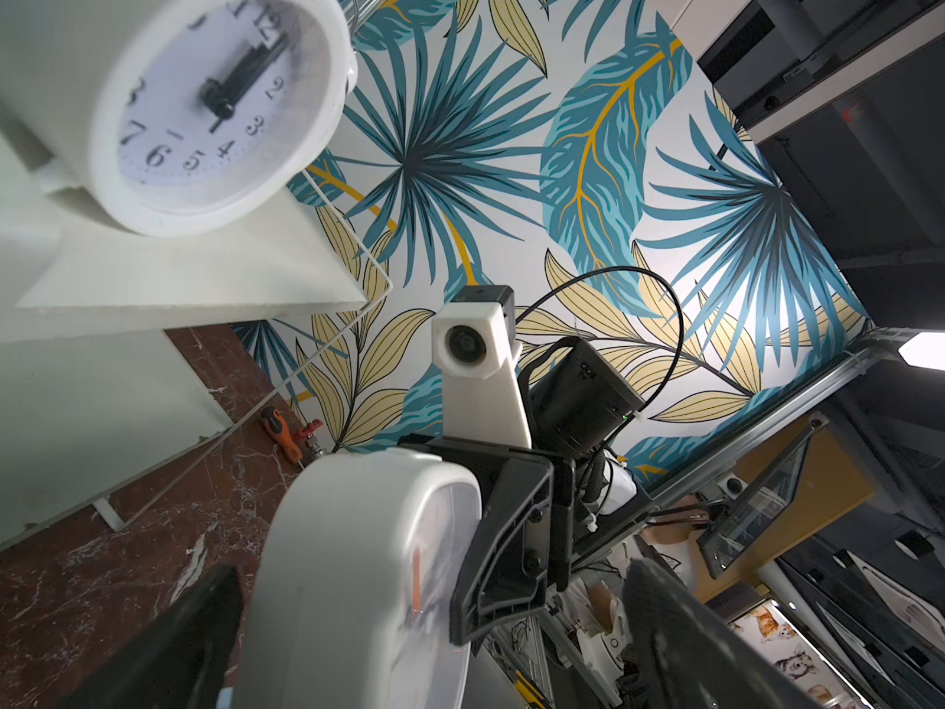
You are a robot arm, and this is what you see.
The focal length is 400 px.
- How far must the fingertips go to be at the clock @ (x=179, y=101), in cm?
- Approx. 13.8 cm.
